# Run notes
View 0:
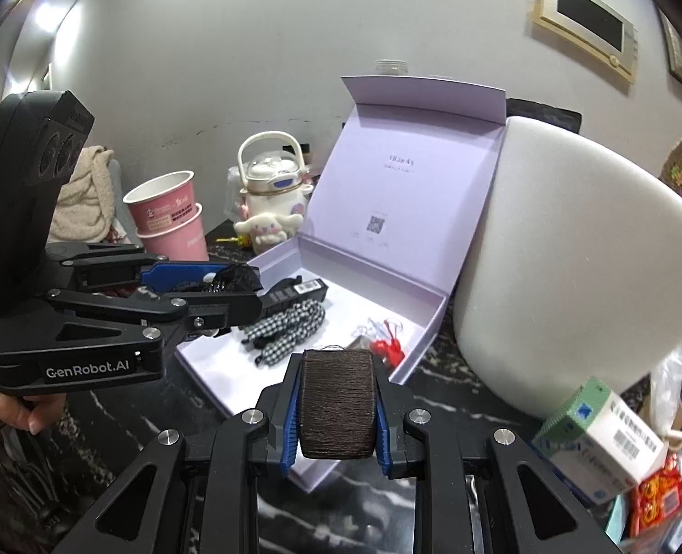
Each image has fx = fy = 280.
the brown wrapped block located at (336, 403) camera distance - 86 mm.
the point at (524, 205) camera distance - 201 mm.
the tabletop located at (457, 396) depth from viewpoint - 249 mm.
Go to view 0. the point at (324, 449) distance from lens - 82 mm.
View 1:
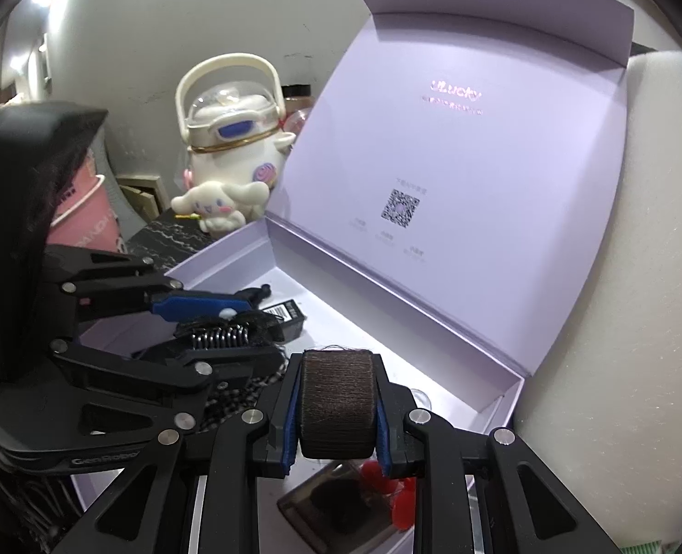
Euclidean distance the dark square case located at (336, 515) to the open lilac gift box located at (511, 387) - 110 mm.
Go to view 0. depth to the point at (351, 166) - 362 mm.
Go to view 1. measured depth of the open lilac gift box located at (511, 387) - 124 mm.
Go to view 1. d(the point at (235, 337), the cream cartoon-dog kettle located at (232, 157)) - 141 mm.
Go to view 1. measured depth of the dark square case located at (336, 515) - 95 mm.
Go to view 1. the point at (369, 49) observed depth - 178 mm.
